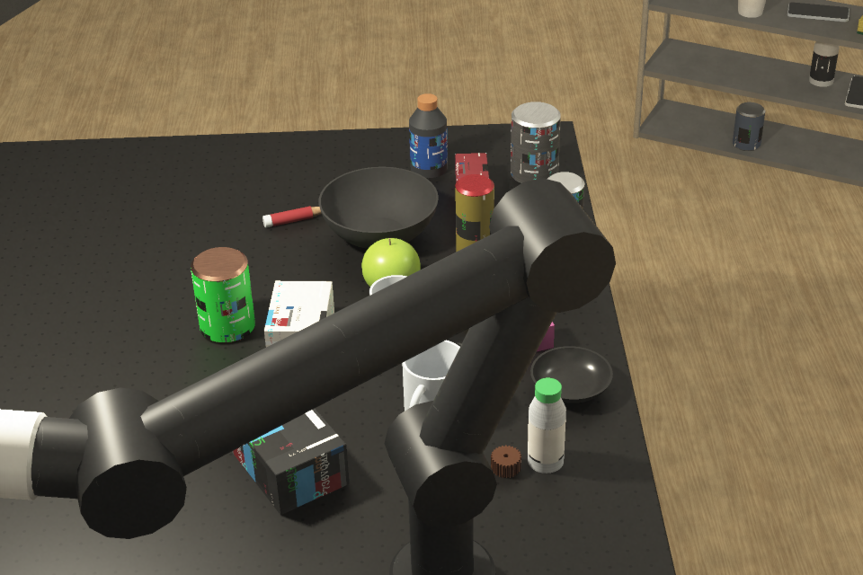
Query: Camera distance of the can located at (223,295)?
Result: 1.84 m
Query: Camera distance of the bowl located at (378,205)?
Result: 2.13 m
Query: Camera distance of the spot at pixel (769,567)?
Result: 2.63 m
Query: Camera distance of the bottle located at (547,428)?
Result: 1.64 m
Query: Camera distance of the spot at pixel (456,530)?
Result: 1.45 m
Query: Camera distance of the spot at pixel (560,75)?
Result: 4.15 m
